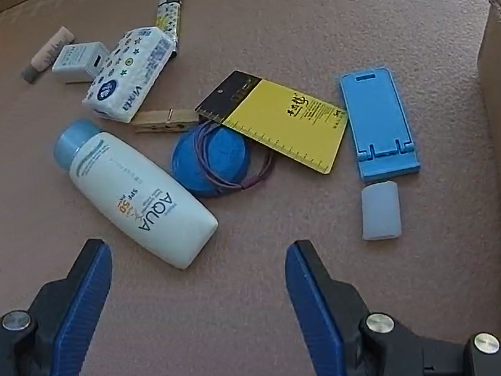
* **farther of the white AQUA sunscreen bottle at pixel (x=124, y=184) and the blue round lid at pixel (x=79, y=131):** blue round lid
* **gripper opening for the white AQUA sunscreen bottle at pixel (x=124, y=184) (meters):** 0.046
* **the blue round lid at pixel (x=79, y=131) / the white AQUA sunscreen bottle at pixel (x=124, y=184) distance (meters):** 0.068
